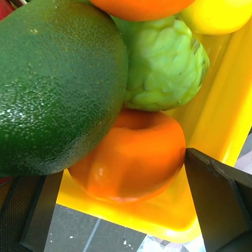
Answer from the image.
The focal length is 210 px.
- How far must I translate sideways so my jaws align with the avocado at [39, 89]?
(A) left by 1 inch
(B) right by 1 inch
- (A) left by 1 inch
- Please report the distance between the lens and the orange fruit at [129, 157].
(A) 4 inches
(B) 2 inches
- (A) 4 inches
